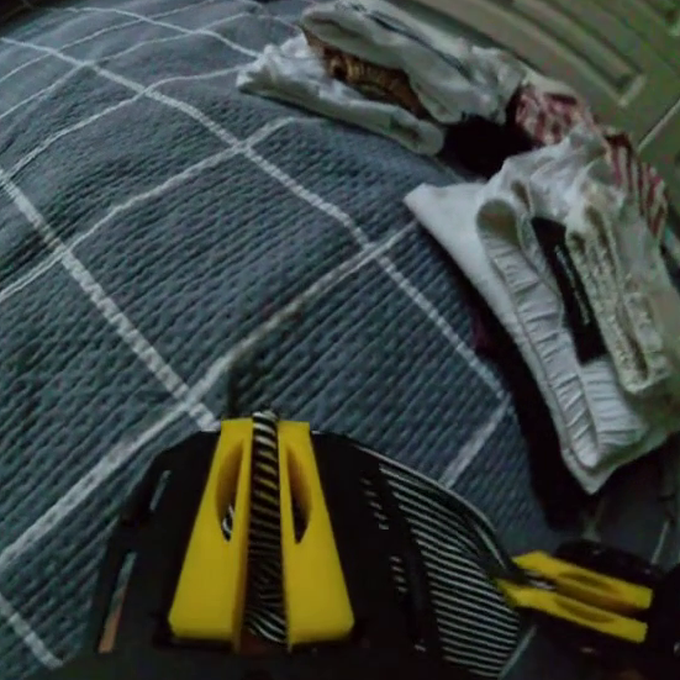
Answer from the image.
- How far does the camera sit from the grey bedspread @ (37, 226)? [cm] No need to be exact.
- 28 cm
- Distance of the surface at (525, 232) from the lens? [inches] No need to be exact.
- 13 in
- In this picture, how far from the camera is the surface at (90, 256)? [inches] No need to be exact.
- 11 in
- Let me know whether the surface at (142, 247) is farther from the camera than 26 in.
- no
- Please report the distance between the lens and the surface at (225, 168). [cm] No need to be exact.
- 37 cm
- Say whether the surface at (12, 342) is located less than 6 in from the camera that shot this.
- no
